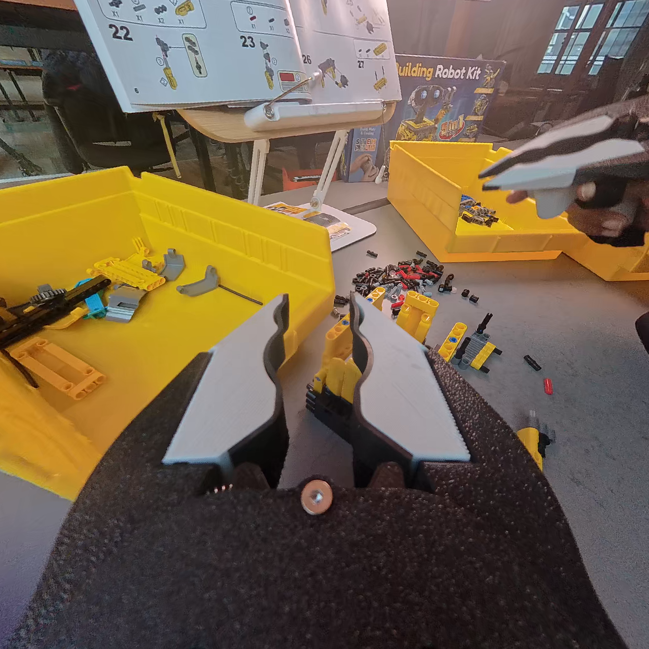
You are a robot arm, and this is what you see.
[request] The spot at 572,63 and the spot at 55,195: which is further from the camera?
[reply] spot at 572,63
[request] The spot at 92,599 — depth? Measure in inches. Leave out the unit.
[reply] 1.6
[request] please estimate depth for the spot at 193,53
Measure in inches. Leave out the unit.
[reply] 8.4
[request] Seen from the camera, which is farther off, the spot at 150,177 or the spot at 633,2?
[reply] spot at 633,2
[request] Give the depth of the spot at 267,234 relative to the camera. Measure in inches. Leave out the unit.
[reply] 10.0
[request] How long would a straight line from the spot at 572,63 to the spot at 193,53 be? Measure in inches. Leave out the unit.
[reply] 179.6
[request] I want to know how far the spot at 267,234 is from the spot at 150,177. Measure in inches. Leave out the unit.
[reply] 6.5
